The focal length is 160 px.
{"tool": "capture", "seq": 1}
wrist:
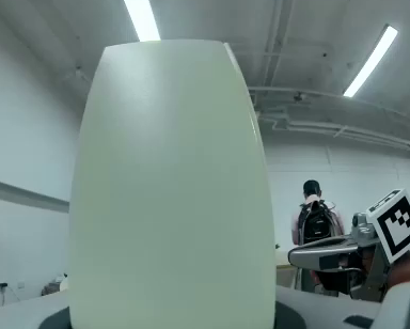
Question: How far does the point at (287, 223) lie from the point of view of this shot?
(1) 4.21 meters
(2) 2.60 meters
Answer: 2

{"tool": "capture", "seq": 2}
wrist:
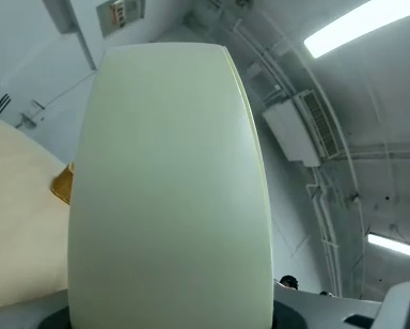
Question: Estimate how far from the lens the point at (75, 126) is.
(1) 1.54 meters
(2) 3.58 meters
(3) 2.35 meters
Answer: 1

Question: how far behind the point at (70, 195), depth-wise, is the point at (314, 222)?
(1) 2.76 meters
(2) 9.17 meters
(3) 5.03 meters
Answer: 1

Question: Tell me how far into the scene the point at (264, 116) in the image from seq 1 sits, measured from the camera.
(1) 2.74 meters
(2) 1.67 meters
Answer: 1

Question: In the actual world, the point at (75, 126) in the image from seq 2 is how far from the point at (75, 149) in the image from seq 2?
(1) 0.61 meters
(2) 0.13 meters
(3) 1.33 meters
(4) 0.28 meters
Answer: 4

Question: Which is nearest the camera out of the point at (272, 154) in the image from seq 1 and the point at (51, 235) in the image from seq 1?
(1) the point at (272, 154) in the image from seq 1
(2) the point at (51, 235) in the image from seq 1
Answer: 2

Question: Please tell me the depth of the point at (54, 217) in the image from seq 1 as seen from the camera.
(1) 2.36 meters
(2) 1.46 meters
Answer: 2

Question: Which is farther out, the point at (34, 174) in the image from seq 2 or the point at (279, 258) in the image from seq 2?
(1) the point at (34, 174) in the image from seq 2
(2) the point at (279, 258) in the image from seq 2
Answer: 2

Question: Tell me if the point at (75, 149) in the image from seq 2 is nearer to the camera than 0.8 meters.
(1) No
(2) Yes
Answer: 1

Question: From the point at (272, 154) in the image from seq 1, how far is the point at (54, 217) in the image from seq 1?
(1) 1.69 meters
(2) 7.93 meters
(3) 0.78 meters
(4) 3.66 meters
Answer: 4

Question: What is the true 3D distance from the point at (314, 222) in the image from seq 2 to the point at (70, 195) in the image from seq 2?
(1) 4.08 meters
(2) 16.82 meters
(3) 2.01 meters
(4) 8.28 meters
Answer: 1

